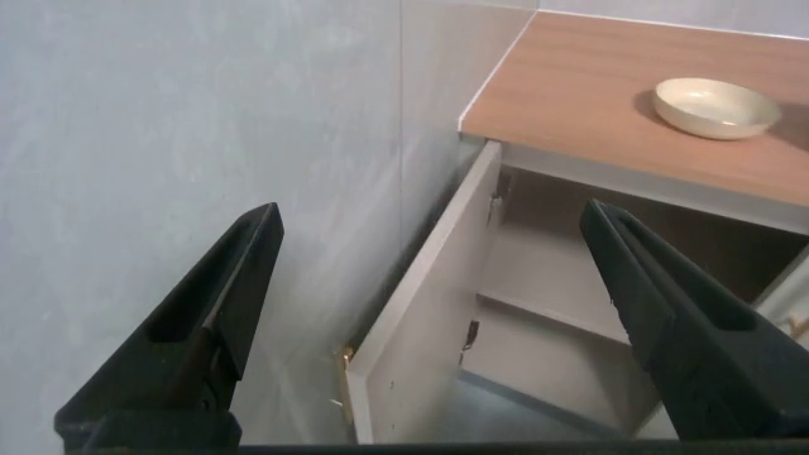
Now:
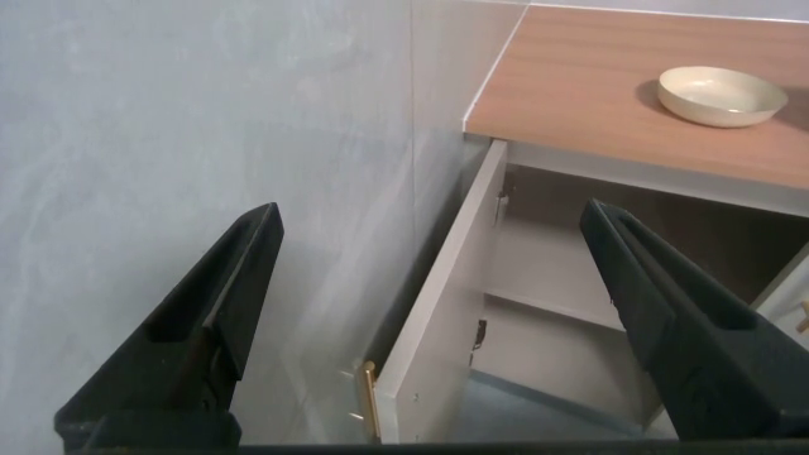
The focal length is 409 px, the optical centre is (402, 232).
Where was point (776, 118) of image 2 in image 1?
[769, 132]
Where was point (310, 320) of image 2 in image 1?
[292, 305]
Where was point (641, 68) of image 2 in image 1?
[640, 78]
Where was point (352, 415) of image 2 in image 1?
[332, 401]
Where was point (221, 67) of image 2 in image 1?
[207, 55]
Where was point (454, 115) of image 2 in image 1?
[449, 114]
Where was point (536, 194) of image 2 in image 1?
[534, 198]
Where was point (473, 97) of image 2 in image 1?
[470, 100]
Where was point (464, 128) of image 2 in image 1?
[460, 127]
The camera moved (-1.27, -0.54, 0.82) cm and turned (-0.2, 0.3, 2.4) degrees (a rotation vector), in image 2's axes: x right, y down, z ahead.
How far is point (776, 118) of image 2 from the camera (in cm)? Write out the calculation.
In image 1: (769, 132)
Lens distortion: too large to triangulate
Depth by eye ≈ 53.0 cm
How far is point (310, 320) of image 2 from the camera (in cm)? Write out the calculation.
In image 1: (292, 305)
Lens distortion: small
Without the rotation = (292, 305) rotated by (0.2, -0.3, -2.4) degrees = (293, 308)
Disparity in x = 293 − 310 = -17 px
Pixels from centre = 293 − 402 = -109 px
Depth = (focal length × move right − pixels from centre × move ahead) ÷ disparity = (409 × (-1.27) − (-109) × 0.82) ÷ (-17) = (-519.43 − (-89.38)) ÷ (-17) = -430.05 ÷ (-17) = 25.3 cm
